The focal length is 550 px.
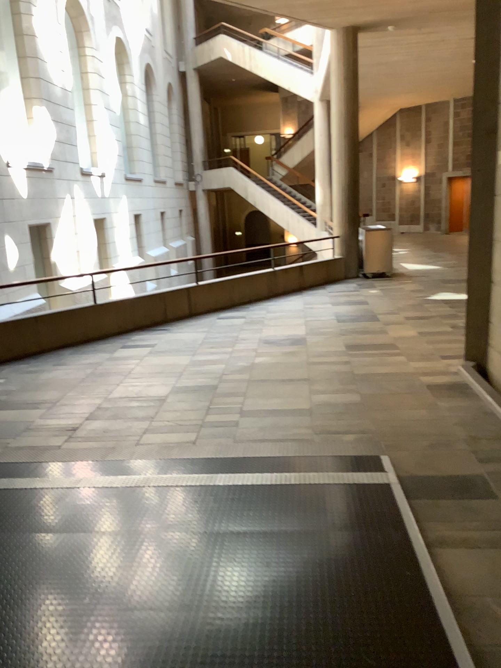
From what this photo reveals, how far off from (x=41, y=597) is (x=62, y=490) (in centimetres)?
113

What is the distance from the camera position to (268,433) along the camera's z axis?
4.23m

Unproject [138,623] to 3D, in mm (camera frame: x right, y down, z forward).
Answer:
(-449, 1200, 2230)

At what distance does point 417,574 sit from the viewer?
2.46m

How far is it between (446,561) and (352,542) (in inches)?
17.9

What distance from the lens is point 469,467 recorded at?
11.7 ft

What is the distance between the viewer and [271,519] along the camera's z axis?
3.00 meters

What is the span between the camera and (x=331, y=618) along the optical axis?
221 cm

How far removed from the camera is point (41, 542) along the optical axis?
9.53 feet

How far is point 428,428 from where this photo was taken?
414cm

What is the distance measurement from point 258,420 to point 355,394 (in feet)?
3.18

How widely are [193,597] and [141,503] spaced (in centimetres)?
98

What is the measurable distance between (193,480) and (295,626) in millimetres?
1476

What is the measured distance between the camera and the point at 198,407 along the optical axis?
4.92 m

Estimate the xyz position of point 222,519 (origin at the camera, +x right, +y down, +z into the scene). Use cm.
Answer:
(-15, 106, 304)

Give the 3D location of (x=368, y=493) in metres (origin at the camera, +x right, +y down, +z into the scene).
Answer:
(0.69, 0.97, 3.22)

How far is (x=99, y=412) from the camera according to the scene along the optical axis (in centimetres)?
488
